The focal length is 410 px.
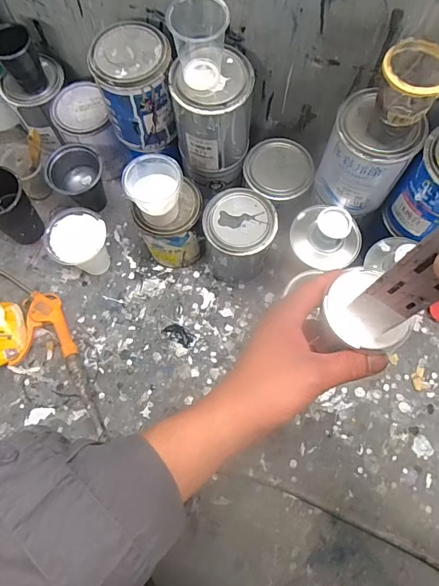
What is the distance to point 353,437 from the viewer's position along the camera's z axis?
634mm

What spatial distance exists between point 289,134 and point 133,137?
0.815 ft

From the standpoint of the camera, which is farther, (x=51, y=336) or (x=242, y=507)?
(x=51, y=336)

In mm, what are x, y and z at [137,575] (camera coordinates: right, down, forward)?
(-51, 178, 257)

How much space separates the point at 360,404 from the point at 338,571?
0.236 metres

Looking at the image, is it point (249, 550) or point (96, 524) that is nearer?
point (96, 524)

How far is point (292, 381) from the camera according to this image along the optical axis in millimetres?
280

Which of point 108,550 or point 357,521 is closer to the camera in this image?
point 108,550

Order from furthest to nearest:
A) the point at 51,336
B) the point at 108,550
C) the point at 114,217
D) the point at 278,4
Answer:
the point at 114,217, the point at 51,336, the point at 278,4, the point at 108,550

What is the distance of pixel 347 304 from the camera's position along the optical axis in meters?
0.306

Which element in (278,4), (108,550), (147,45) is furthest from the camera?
(147,45)

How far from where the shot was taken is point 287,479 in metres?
0.616

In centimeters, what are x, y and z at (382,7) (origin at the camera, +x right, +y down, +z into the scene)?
(17.6, -30.9, 44.1)

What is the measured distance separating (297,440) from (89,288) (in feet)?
1.408

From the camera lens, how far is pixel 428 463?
0.624 m

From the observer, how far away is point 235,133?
22.45 inches

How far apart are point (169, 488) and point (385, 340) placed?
0.185 metres

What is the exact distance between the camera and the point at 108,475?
10.14 inches

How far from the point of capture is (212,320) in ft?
2.276

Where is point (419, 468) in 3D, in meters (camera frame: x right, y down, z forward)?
(0.304, 0.267, 0.622)

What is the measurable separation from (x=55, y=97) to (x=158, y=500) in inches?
26.42

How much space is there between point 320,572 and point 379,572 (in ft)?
0.272

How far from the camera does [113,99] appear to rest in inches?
21.84
